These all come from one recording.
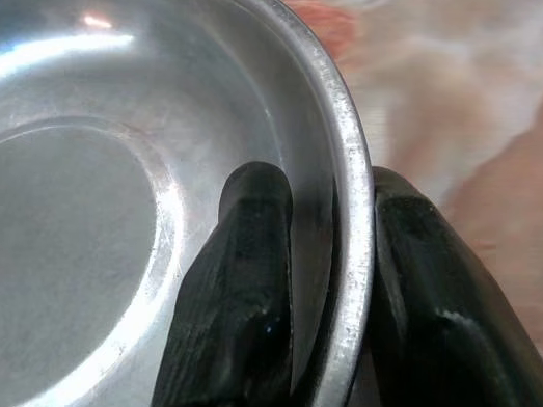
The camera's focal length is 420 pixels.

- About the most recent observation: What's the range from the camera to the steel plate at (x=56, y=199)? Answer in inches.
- 5.1 inches
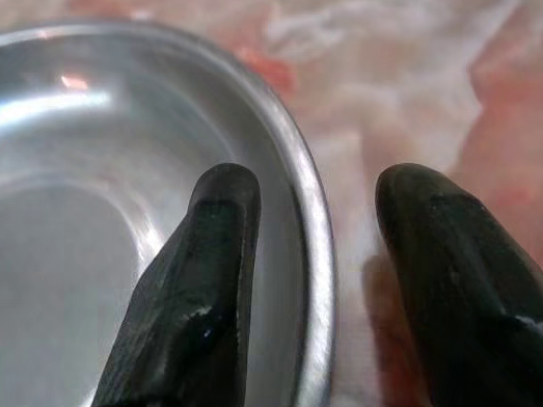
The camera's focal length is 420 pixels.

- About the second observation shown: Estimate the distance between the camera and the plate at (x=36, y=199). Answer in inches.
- 5.7 inches
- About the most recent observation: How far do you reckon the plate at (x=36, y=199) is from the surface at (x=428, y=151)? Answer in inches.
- 5.3 inches
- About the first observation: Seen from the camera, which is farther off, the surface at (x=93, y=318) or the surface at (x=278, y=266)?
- the surface at (x=93, y=318)
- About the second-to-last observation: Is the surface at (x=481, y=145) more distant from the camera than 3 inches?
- yes
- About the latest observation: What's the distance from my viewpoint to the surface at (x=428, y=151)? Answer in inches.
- 5.4 inches
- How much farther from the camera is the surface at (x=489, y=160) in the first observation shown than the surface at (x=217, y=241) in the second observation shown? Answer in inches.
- 2.2 inches
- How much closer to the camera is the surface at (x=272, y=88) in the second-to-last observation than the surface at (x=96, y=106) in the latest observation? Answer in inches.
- 1.5 inches
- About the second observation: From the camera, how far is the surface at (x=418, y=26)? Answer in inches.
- 6.9 inches
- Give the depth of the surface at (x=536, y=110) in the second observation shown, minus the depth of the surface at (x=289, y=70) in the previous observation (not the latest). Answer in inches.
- 1.5 inches
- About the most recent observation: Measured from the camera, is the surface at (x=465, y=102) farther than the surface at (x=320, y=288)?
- yes
